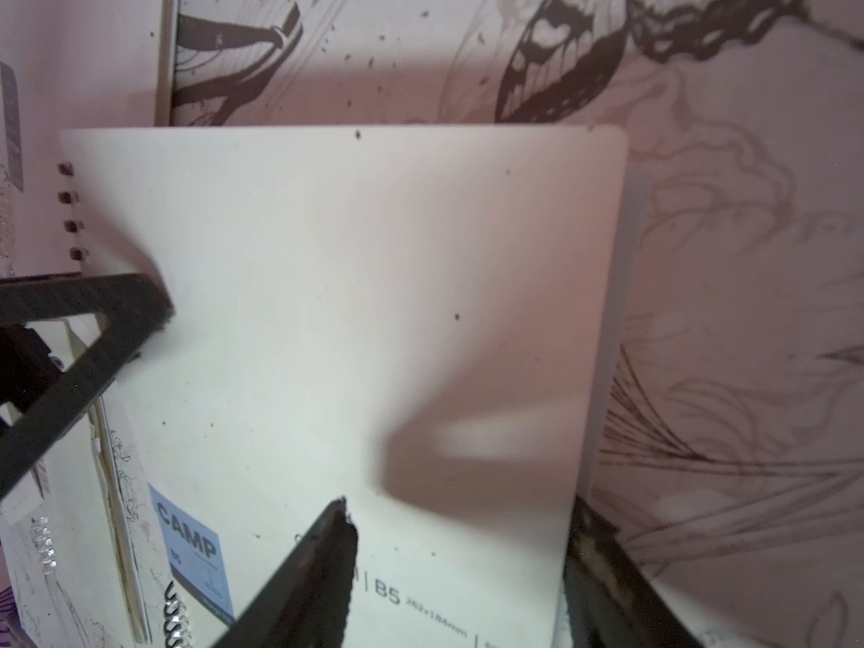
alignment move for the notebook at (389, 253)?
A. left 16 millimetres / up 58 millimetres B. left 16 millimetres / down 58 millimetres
A
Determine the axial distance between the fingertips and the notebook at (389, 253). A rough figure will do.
22 millimetres.
